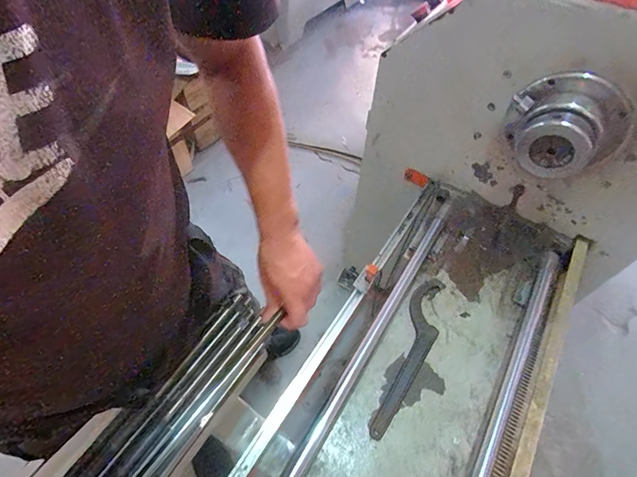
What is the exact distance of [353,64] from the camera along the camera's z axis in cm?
267.6

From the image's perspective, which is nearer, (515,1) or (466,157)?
(515,1)

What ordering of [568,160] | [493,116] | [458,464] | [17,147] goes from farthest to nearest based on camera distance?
[493,116] > [568,160] > [458,464] > [17,147]

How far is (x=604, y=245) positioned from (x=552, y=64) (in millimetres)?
418

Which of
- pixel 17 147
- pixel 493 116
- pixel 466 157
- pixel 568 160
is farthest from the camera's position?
pixel 466 157

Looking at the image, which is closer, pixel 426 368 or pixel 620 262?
pixel 426 368

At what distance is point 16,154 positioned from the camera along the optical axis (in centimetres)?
18.6

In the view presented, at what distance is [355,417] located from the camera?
2.057 ft

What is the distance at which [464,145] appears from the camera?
86.7 centimetres

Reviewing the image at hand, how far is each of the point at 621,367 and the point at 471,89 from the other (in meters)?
1.203

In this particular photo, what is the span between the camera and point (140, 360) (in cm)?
50.0

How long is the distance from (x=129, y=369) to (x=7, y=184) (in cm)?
37.5

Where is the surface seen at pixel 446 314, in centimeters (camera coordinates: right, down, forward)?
(25.5, 15.2, 73.8)

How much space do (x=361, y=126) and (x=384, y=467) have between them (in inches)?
90.07

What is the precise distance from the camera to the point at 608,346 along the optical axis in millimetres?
1341

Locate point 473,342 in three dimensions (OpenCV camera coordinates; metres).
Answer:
(0.296, 0.198, 0.708)

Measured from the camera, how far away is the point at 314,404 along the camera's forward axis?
1.249 meters

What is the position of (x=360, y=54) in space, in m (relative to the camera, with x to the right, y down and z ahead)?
(0.304, -1.328, 2.665)

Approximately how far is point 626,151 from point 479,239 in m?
0.306

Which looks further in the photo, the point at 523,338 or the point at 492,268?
the point at 492,268

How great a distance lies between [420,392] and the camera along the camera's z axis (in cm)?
64.9

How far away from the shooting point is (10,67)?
167 millimetres

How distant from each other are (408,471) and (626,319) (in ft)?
4.226
